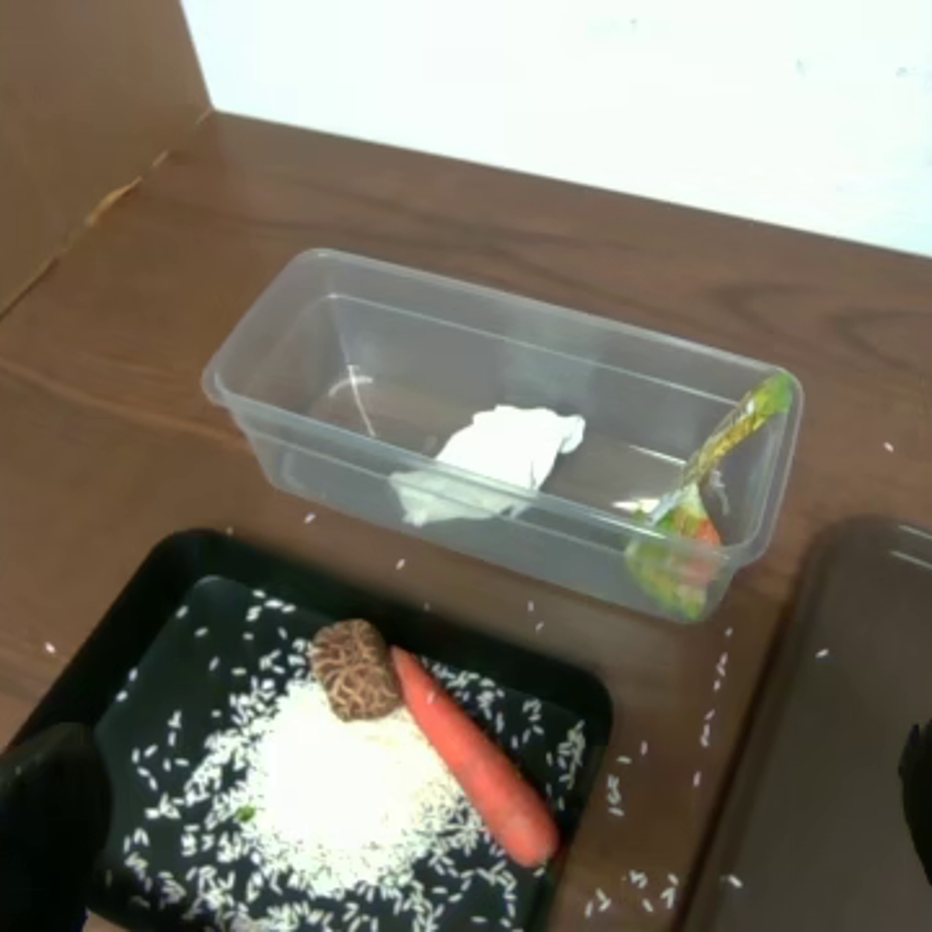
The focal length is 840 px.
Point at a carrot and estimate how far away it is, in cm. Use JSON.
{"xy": [513, 811], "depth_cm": 39.4}
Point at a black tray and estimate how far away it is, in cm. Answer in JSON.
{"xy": [203, 570], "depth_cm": 49.2}
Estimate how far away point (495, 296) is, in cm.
51.2
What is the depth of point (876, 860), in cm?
40.6
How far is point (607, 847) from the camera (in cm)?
41.2
